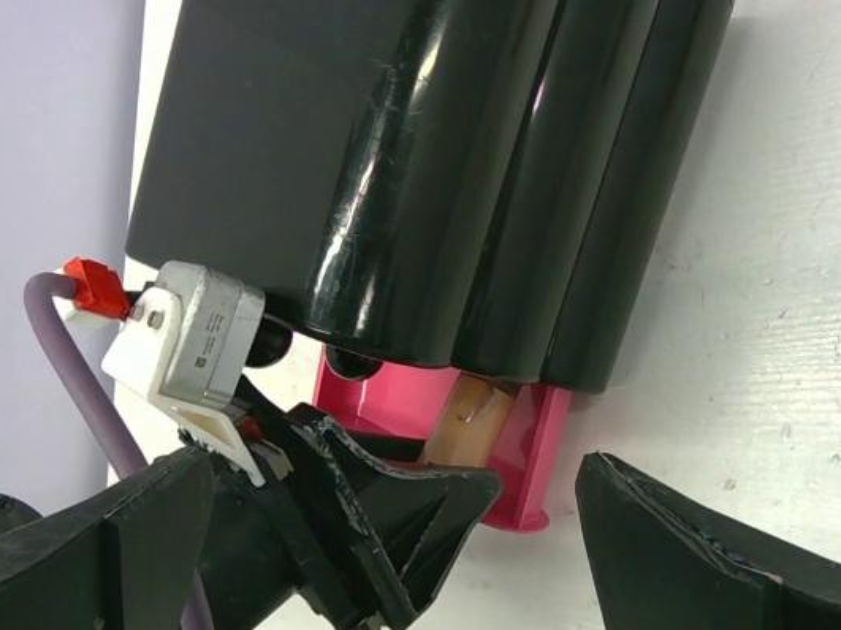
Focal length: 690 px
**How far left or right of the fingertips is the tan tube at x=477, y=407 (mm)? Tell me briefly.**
37 mm right to line up with the tan tube at x=477, y=407.

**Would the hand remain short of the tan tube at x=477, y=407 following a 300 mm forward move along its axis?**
No

